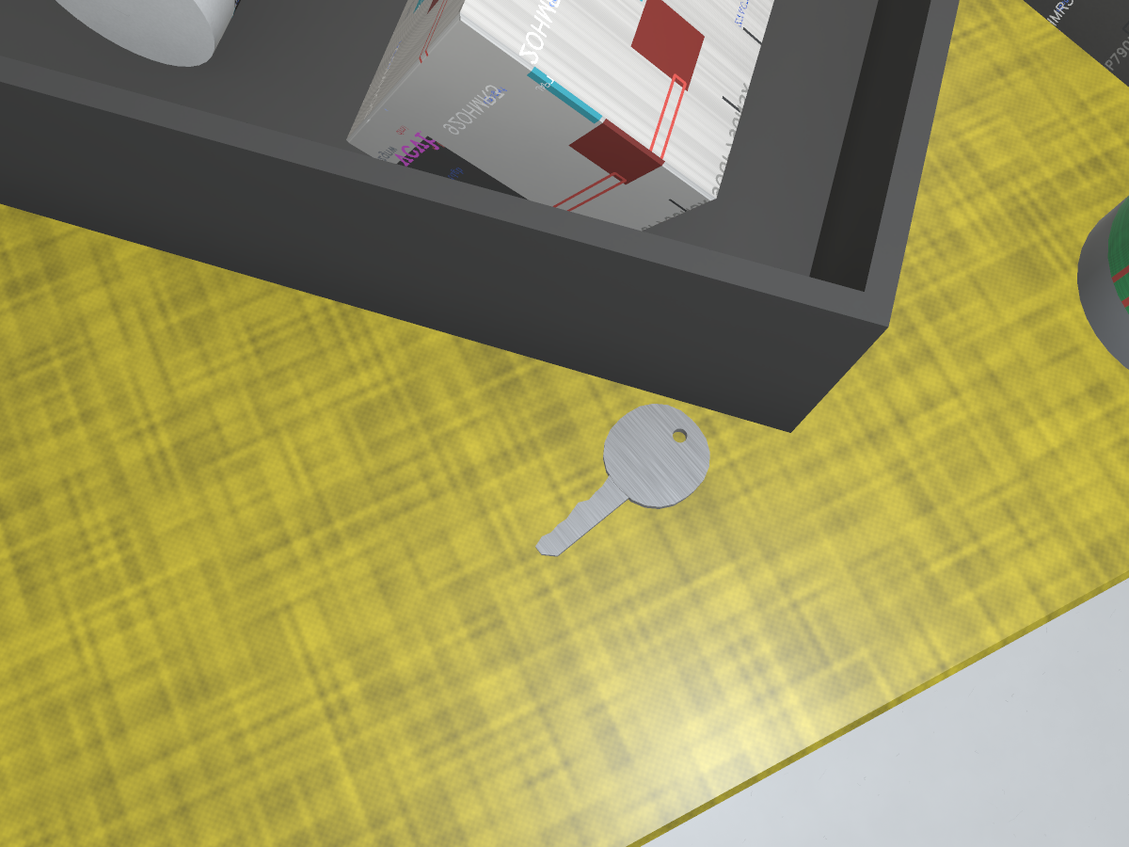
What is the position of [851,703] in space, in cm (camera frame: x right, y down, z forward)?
(7.3, 7.1, 21.7)

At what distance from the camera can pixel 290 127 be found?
0.262m

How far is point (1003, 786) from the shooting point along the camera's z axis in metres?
0.855

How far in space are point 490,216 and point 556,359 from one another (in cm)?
7.2

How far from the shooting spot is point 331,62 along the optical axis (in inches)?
10.59

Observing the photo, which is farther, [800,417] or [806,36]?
[806,36]

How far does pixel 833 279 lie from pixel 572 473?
84 millimetres

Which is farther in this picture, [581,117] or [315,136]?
[315,136]

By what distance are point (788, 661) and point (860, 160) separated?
130 millimetres

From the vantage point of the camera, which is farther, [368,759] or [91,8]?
[91,8]

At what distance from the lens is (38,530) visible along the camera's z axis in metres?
0.230

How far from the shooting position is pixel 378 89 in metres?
0.206

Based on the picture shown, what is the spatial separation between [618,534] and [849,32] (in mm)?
177

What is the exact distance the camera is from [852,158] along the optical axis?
0.760ft

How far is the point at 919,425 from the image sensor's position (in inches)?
9.37

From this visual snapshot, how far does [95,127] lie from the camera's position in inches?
7.44

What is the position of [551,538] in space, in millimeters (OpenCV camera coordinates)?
(-3, 31, 226)
